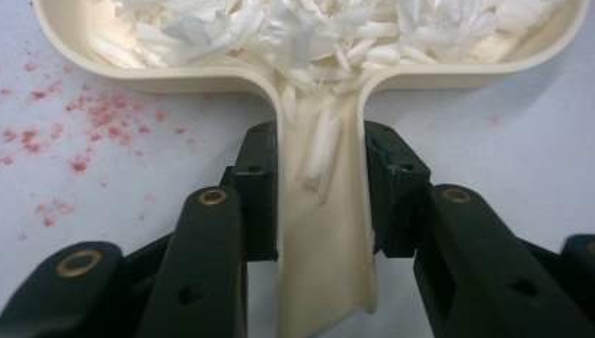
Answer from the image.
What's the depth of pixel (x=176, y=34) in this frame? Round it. About 4in.
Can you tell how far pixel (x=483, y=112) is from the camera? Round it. About 5in.
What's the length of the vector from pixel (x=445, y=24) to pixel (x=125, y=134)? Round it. About 5in.
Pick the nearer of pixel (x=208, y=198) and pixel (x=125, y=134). Pixel (x=208, y=198).
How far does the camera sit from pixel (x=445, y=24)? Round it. About 4in.
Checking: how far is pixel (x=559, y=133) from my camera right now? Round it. About 4in.
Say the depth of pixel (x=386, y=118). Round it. About 4in.
